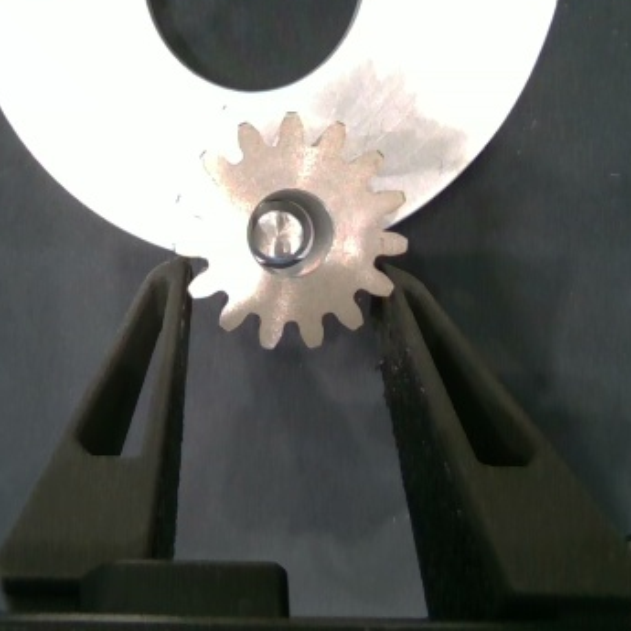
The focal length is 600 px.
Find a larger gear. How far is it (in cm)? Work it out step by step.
Location: (297, 238)
Edges: (207, 222), (407, 245)
Size in pixels = √((407 − 207)² + (245 − 222)²) = 201 px
Actual size ≈ 3.7 cm
Distance = focal length × actual size ÷ size in pixels = 600 × 3.7 ÷ 201 = 11.0 cm
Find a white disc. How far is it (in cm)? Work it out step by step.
Location: (117, 117)
Edges: (4, 111), (507, 111)
Size in pixels = 507 − 4 = 503 px
Actual size ≈ 12.3 cm
Distance = focal length × actual size ÷ size in pixels = 600 × 12.3 ÷ 503 = 14.7 cm
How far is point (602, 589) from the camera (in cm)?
6.3
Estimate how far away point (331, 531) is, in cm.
20.3
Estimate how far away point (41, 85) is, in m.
0.144
